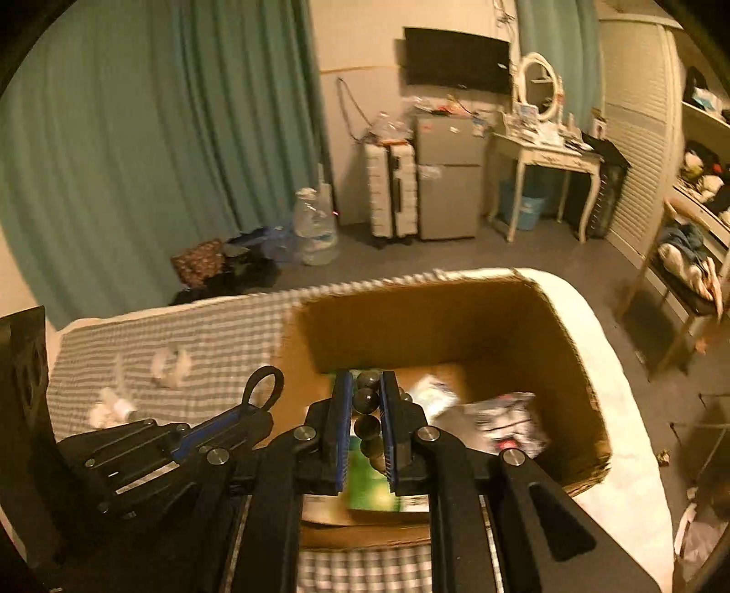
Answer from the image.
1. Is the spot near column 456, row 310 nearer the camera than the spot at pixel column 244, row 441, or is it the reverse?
spot at pixel column 244, row 441
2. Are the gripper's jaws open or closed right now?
The gripper looks closed, or nearly so, around a string of dark beads.
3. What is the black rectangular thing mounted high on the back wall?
It is a flat-screen TV.
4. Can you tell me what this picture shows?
A robot gripper holds a string of dark round beads over an open cardboard box on a checkered cloth, in a room with teal curtains, a small fridge, a suitcase and a white vanity table.
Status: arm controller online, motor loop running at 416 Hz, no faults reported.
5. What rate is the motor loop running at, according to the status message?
The motor loop is running at 416 Hz.
